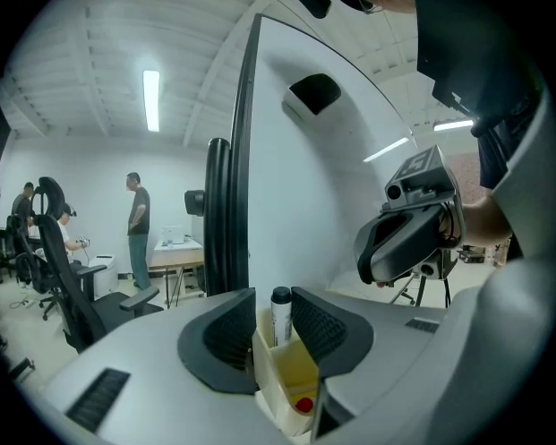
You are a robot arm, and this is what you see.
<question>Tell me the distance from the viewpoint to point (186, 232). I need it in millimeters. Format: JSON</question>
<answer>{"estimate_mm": 2386}</answer>
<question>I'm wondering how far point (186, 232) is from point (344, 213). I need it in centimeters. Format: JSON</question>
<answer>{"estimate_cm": 292.3}</answer>
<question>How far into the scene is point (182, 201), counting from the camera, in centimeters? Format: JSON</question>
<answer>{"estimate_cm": 232.8}</answer>
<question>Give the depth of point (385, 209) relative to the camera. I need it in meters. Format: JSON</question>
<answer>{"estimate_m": 0.156}</answer>
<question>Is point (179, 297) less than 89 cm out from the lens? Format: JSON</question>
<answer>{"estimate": false}</answer>
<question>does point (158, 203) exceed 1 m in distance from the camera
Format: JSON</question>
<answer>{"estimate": true}</answer>
